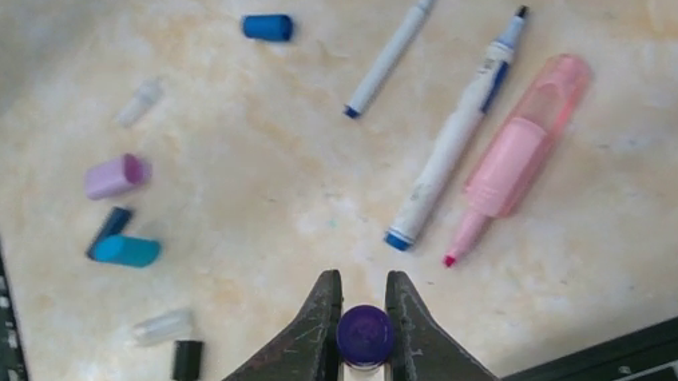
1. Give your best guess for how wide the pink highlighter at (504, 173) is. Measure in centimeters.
2.7 cm
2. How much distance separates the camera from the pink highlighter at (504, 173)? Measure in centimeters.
27.5 cm
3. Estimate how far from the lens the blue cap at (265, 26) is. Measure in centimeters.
35.7 cm
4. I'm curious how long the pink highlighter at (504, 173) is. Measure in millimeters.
117 mm
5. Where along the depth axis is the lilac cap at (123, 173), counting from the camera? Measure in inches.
14.9 in
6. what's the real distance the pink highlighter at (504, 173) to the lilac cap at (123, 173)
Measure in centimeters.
25.2 cm
